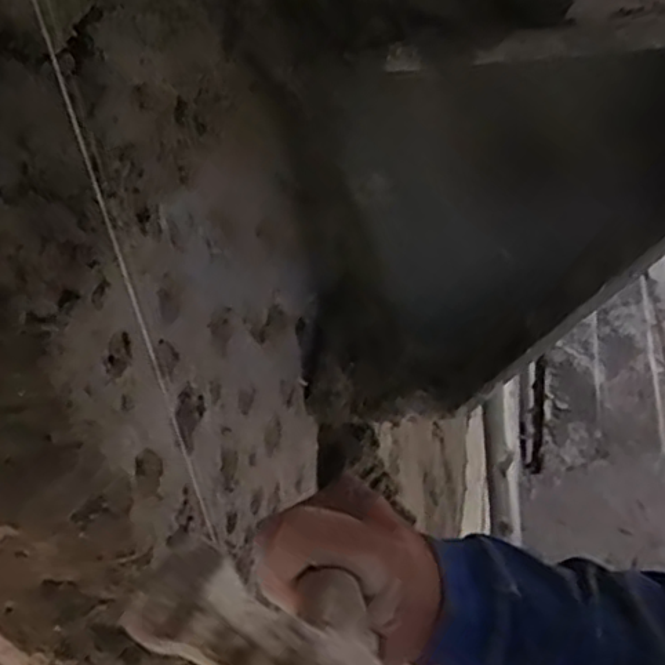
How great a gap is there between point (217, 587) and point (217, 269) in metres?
0.336

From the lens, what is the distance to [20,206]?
0.365m

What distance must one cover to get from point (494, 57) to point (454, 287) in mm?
234

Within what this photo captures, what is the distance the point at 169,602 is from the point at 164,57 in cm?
35.0

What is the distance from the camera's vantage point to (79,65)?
40.7 cm

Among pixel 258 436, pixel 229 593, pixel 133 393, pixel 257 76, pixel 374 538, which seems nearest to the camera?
pixel 229 593

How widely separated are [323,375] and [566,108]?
28.5 centimetres

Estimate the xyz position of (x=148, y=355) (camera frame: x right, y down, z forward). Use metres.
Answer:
(-0.099, 0.012, 0.441)

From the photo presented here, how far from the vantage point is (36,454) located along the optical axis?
0.390 meters

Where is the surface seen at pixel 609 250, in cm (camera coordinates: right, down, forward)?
(21.0, -6.2, 60.1)

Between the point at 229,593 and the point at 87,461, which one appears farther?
the point at 87,461

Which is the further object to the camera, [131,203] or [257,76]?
[257,76]

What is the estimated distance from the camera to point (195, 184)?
49.3 centimetres

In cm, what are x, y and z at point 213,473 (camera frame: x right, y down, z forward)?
(-7.5, 8.9, 51.8)

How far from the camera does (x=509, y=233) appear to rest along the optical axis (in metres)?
0.634

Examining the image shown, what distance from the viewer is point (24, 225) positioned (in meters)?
0.358

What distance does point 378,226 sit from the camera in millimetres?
673

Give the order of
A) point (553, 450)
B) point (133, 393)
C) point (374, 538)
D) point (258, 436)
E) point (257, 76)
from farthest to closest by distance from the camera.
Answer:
point (553, 450)
point (258, 436)
point (257, 76)
point (133, 393)
point (374, 538)

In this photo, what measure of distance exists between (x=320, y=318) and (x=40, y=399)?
1.112 feet

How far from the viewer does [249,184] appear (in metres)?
0.560

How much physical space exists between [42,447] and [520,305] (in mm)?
417

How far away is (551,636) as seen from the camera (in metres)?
0.373

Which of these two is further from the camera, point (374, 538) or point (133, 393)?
point (133, 393)
